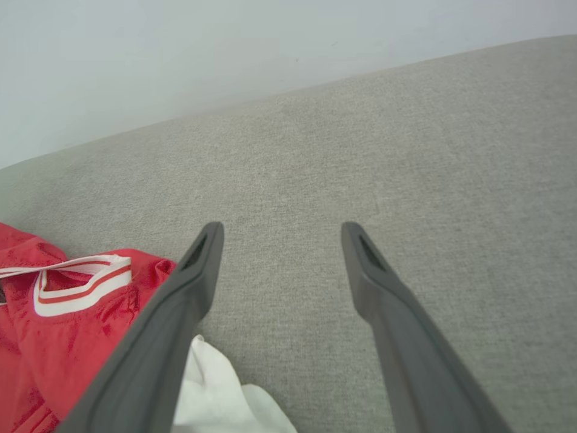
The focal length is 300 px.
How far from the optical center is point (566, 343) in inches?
5.57

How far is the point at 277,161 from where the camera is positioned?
0.276 metres

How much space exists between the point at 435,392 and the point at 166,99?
0.681 metres

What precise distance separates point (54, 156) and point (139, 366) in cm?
57.3

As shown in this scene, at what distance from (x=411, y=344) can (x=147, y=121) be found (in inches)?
28.38

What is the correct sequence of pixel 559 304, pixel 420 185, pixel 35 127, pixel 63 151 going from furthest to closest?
pixel 35 127, pixel 63 151, pixel 420 185, pixel 559 304

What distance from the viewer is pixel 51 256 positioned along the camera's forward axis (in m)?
0.220

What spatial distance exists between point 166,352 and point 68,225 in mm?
314

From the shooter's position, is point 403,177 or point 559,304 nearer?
point 559,304

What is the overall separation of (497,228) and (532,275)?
1.33 inches

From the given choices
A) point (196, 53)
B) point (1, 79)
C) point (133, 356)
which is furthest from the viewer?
point (1, 79)

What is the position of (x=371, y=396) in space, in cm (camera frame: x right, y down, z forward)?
(4.1, 9.0, 14.8)

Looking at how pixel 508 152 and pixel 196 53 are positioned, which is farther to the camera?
pixel 196 53

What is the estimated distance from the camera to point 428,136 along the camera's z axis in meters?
0.250

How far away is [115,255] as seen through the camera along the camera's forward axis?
0.193 metres

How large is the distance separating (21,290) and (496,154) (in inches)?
14.59

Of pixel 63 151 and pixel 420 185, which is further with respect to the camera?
pixel 63 151

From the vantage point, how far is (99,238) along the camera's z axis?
0.886 ft

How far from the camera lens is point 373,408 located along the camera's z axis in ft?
0.475

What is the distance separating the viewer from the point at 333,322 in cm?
17.2

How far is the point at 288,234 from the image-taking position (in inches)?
8.57

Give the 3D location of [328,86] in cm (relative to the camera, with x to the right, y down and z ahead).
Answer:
(5.0, -16.4, 37.0)

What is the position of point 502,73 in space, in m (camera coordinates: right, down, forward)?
(0.214, -0.143, 0.292)
